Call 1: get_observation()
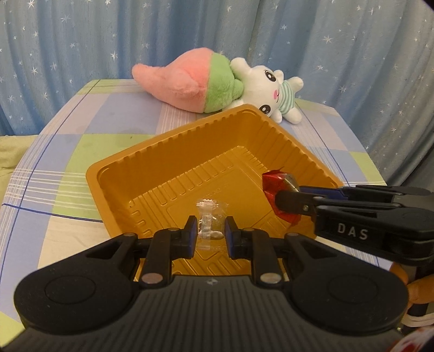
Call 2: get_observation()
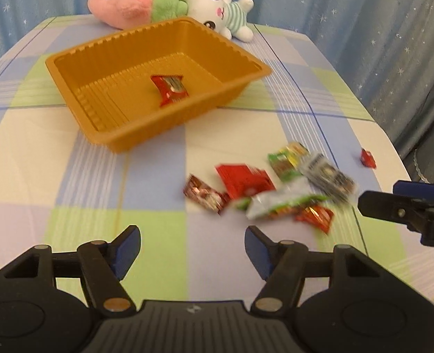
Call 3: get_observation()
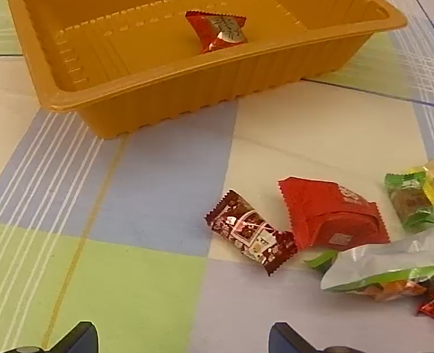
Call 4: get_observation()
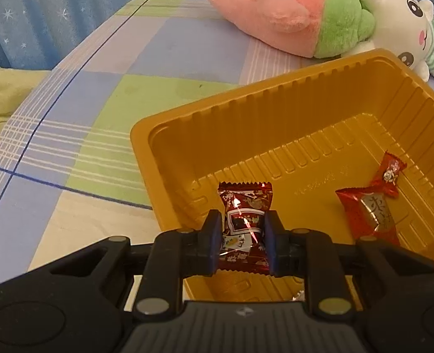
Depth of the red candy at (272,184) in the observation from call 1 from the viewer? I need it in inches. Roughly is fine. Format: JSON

{"value_in": 7}

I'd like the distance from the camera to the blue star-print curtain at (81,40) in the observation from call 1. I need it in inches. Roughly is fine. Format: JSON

{"value_in": 17}

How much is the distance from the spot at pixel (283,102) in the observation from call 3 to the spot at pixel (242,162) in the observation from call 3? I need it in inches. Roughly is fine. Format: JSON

{"value_in": 3}

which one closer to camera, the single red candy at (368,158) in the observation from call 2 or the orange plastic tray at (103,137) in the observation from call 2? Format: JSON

{"value": "orange plastic tray"}

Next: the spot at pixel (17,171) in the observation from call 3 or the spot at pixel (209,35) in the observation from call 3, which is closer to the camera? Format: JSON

{"value": "spot at pixel (17,171) in the observation from call 3"}

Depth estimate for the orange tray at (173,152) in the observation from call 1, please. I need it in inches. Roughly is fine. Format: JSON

{"value_in": 10}

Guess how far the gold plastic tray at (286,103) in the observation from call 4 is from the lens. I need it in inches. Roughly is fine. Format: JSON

{"value_in": 10}

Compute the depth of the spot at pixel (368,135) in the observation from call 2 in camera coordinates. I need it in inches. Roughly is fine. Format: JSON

{"value_in": 16}

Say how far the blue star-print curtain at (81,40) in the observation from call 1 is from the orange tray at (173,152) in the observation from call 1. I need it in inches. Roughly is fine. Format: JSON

{"value_in": 22}

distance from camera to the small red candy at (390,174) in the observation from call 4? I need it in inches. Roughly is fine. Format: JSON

{"value_in": 10}

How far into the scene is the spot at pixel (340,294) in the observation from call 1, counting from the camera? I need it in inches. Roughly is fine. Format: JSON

{"value_in": 2}

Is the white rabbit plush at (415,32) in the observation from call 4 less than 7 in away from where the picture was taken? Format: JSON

{"value": false}

